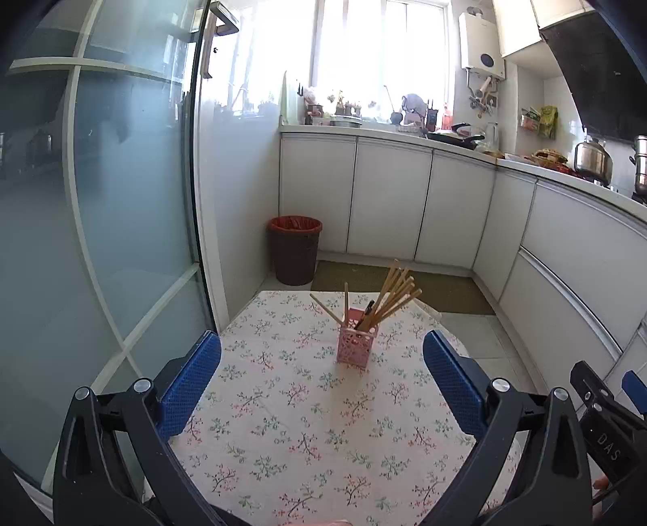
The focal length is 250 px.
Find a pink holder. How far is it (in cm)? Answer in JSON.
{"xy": [354, 347], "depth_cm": 48.7}
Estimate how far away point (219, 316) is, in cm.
58.0
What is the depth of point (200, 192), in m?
0.43
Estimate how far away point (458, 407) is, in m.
0.07
